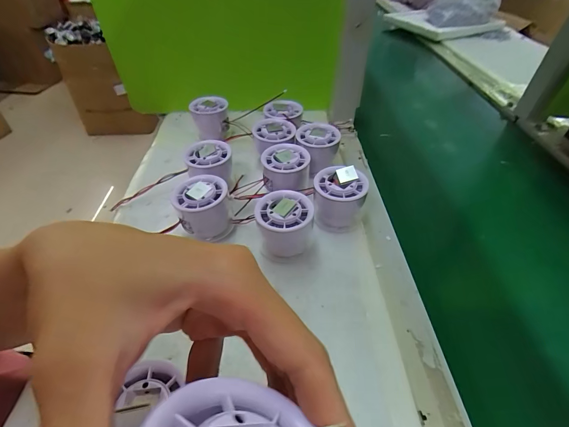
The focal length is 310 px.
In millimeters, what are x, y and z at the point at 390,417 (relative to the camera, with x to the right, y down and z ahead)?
(77, 148, 225)

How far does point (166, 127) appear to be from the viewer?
56.8 cm

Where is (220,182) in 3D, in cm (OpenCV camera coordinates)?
(-7.0, -3.4, 33.8)

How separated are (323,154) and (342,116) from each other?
0.22 meters

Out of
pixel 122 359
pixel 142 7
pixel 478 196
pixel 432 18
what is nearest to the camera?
pixel 122 359

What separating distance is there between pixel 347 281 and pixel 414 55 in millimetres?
966

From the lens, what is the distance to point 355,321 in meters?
0.28

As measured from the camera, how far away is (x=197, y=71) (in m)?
0.41

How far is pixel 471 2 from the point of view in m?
0.97

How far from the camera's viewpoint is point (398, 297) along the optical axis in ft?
0.98

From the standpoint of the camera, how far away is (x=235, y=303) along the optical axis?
0.10 meters

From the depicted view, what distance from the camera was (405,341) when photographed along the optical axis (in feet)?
0.88

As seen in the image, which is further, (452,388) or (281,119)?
(281,119)

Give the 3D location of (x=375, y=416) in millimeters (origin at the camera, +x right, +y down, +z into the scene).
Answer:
(67, 148, 226)

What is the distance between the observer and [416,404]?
0.768 ft

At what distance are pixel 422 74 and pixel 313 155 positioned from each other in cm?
96.2

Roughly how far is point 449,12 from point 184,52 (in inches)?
37.16

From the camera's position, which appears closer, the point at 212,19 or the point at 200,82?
the point at 212,19

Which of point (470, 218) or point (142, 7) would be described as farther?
point (470, 218)

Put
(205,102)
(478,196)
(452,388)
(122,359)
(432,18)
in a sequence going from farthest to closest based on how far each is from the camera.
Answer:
(432,18) → (478,196) → (205,102) → (452,388) → (122,359)

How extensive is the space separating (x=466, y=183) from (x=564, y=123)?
11.84 inches

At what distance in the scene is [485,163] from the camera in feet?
2.45

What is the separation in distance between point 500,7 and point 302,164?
1.09m
